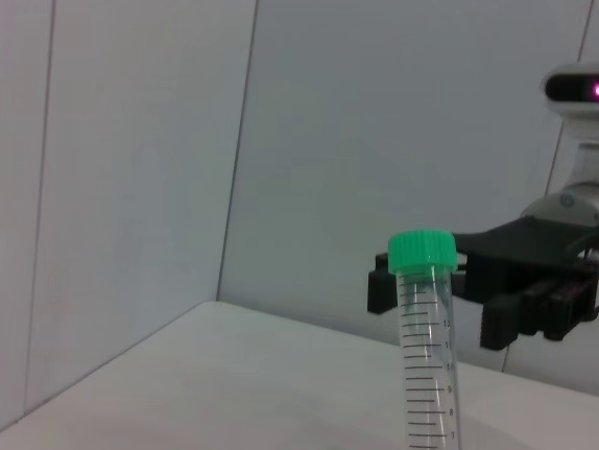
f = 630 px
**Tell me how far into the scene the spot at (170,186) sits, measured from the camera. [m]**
Depth: 0.684 m.

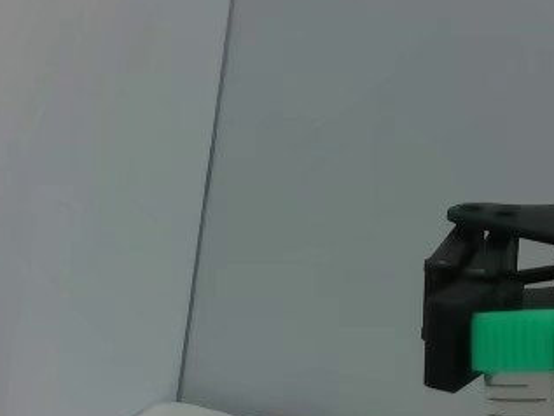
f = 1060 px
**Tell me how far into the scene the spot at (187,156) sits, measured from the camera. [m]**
Depth: 0.815 m.

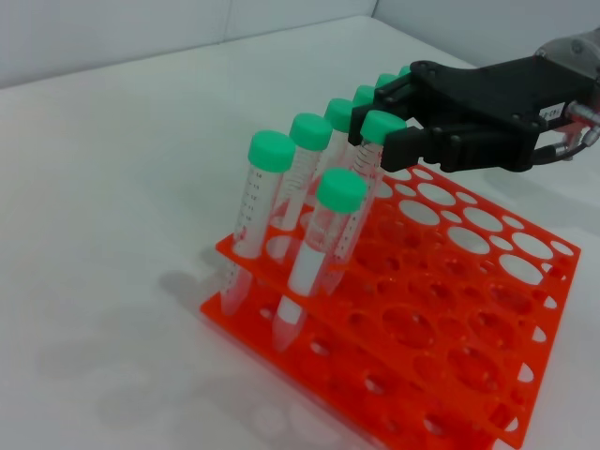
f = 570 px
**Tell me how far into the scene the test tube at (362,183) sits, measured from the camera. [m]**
Depth: 0.256 m.

